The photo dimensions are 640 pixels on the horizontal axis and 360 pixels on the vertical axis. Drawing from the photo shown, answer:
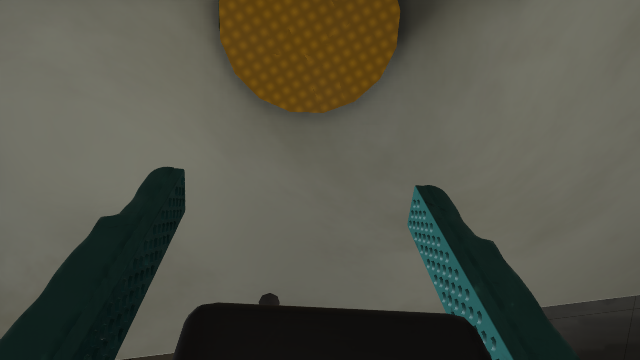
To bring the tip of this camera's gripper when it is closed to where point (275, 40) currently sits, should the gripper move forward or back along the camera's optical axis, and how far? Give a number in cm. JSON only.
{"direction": "forward", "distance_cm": 6.4}

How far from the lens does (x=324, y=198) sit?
0.972 feet

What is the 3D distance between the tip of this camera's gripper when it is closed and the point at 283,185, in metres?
0.124

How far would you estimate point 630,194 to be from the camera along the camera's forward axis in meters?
0.305

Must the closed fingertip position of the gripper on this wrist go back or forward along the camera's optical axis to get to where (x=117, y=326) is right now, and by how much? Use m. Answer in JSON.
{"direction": "back", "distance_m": 0.066}

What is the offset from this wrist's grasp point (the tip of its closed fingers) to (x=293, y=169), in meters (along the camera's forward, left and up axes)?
(0.119, 0.009, 0.013)

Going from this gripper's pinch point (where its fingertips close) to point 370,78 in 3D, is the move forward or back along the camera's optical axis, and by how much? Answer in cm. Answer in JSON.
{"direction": "forward", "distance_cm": 7.4}

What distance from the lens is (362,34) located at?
233 millimetres

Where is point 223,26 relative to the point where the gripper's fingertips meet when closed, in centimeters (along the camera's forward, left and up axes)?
(6.0, 4.0, 8.2)

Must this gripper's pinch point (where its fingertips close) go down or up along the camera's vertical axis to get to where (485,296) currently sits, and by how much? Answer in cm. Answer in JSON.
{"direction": "down", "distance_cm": 2.1}

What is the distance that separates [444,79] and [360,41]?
0.063 meters

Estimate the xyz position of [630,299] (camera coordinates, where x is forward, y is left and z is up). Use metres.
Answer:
(1.548, -1.030, -0.397)

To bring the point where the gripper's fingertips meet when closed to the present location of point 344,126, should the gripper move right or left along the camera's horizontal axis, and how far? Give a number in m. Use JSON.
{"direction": "right", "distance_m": 0.022}

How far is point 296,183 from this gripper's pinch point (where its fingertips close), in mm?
123

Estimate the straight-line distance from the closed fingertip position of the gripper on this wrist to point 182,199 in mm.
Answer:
41

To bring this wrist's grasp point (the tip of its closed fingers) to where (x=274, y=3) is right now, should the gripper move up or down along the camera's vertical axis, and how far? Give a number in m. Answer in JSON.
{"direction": "up", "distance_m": 0.092}

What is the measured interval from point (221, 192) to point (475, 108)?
0.162 metres

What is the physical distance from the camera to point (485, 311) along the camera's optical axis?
0.105 m

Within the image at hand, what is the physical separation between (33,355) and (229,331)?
0.055m

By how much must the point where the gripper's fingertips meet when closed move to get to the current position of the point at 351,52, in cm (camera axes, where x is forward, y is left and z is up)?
(6.8, -2.3, 7.1)
